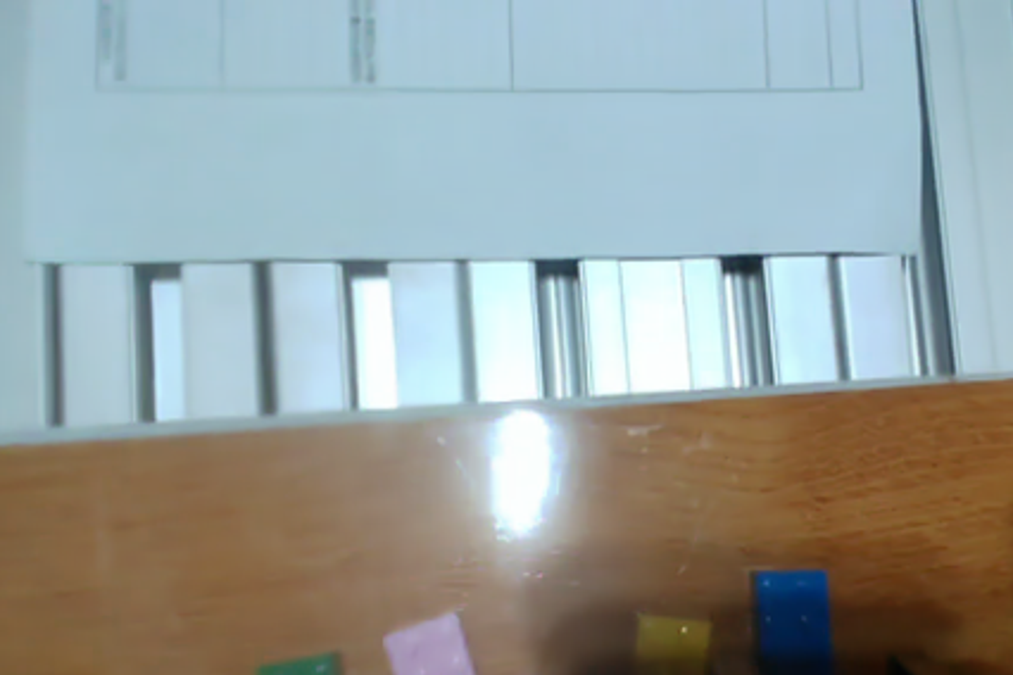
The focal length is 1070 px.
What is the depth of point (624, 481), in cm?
25.1
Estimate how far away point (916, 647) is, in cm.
25.3
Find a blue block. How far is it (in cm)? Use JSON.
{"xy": [797, 666], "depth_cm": 24.0}
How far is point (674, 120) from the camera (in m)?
0.263
